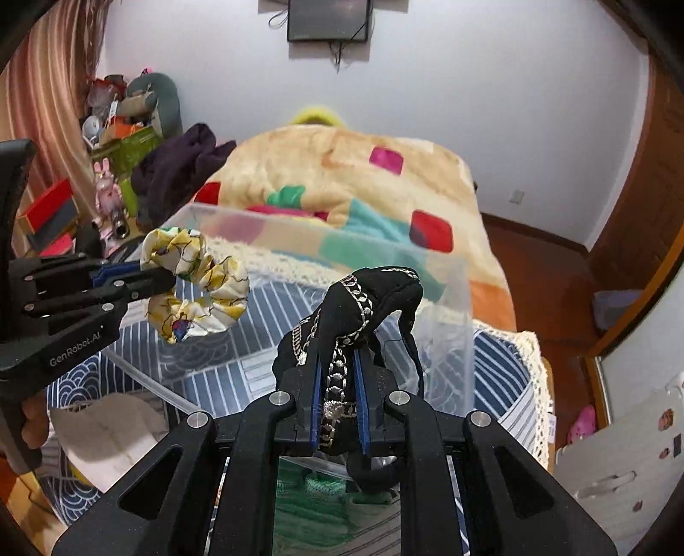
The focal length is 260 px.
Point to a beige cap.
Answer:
(107, 432)

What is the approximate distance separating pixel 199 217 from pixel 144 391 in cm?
16.8

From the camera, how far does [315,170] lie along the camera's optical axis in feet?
1.878

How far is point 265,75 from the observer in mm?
1056

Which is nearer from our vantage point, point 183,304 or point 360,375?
point 360,375

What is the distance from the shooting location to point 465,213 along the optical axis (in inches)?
21.23

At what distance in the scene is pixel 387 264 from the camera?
0.681 ft

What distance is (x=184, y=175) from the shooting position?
1.878 feet

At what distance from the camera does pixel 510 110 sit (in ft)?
3.116

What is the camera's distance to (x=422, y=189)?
559 mm

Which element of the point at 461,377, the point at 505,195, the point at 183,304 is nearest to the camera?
the point at 461,377

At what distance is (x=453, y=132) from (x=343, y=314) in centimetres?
147.8

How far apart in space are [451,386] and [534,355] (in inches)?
6.63

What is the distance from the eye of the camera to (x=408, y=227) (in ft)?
1.539

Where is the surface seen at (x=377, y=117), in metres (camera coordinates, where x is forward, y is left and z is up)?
(1.185, -0.227, 0.882)

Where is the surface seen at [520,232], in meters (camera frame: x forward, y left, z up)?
(1.474, -1.287, 0.359)

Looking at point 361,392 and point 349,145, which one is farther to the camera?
point 349,145

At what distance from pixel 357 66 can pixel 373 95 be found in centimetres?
18.5

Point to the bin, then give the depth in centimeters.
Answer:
(462, 308), 15.4 centimeters
